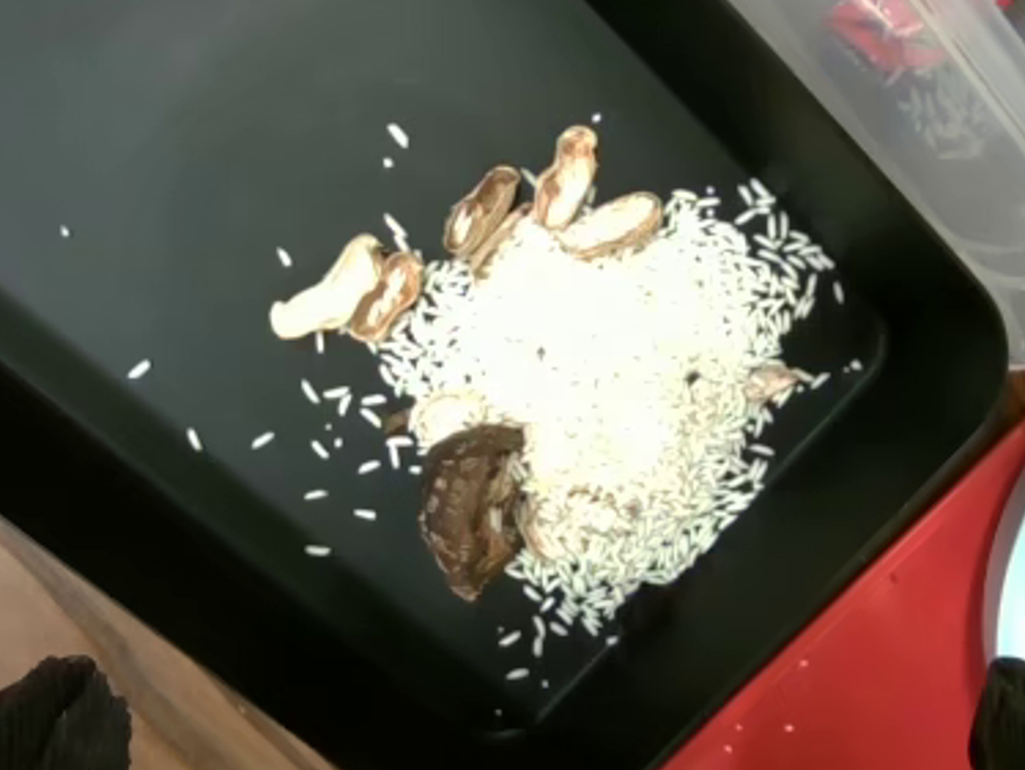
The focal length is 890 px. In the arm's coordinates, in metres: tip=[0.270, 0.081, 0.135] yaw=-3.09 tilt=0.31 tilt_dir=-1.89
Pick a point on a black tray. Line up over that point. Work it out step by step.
Black tray: pixel (124, 69)
Spot straight below the gripper: (487, 442)
Gap right in the picture ≈ -0.086 m
Gap up in the picture ≈ 0.089 m
Picture right, in the arm's axes = (cos(yaw), sin(yaw)) = (cos(-3.09), sin(-3.09)) = (-0.999, -0.052)
Picture up, in the arm's axes = (-sin(yaw), cos(yaw)) = (0.052, -0.999)
Move = gap right · picture right + gap up · picture up = -0.086 · (-0.999, -0.052) + 0.089 · (0.052, -0.999) = (0.091, -0.084) m
Goal = tip + move = (0.270, 0.081) + (0.091, -0.084) = (0.361, -0.003) m
Distance to move = √(0.091² + (-0.084)²) = 0.124 m
Already lined up (within 0.02 m)? 0.124 ≥ 0.02, so no
